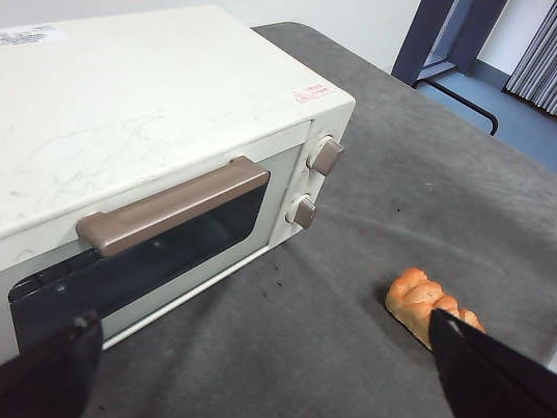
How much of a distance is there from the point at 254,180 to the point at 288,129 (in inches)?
2.73

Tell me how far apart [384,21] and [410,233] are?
104.4cm

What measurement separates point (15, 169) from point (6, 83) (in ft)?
0.318

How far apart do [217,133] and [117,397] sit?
236 millimetres

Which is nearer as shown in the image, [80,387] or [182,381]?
[80,387]

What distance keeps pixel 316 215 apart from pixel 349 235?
0.052m

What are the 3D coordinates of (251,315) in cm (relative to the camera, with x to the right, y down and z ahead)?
(-2.8, 11.1, 48.8)

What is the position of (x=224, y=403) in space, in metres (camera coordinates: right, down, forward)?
(-0.047, 0.171, 0.411)

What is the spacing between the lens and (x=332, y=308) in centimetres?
52.4

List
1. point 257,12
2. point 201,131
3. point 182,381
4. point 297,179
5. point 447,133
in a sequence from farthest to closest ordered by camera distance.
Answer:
1. point 257,12
2. point 447,133
3. point 297,179
4. point 182,381
5. point 201,131

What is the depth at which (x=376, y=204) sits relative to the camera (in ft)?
2.261

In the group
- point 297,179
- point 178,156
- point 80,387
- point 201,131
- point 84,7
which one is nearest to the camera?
point 80,387

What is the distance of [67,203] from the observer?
260 millimetres

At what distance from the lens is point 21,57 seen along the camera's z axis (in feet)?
1.172

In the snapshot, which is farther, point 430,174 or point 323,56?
point 323,56

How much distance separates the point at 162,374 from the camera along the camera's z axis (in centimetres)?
41.6

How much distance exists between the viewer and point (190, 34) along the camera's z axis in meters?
0.460

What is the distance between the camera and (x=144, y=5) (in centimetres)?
80.8

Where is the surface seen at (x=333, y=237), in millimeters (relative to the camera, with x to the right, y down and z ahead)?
(71, 37, 614)

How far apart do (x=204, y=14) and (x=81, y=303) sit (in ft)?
1.081

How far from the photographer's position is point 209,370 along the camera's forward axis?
43.0 cm

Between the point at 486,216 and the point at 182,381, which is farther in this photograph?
the point at 486,216

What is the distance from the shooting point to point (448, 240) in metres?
0.667
